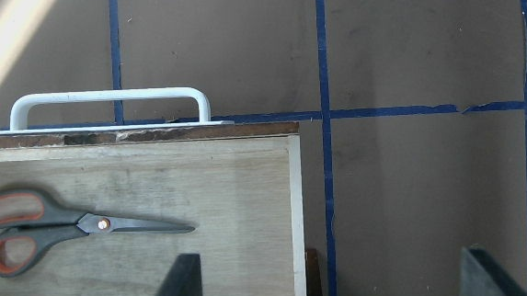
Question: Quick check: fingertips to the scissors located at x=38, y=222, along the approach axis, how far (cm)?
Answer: 21.3

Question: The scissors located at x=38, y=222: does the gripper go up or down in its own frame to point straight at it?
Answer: down

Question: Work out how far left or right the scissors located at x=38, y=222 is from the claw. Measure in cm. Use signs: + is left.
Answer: +24.5

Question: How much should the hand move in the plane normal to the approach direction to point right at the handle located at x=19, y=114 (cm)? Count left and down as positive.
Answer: +24.5, -2.9

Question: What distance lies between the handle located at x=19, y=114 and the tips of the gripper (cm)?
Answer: 31.5

